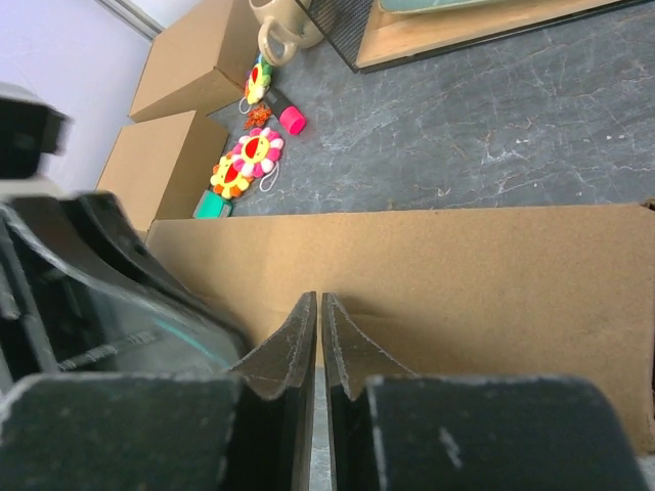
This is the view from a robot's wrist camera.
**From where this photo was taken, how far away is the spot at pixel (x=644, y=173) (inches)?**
about 10.2 inches

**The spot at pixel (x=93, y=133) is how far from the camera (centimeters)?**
about 72.7 centimeters

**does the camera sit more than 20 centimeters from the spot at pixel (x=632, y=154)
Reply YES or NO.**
YES

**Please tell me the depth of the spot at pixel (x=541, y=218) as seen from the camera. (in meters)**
about 0.112 meters

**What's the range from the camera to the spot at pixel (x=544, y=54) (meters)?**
about 0.328 meters

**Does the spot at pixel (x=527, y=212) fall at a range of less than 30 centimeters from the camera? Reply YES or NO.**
YES

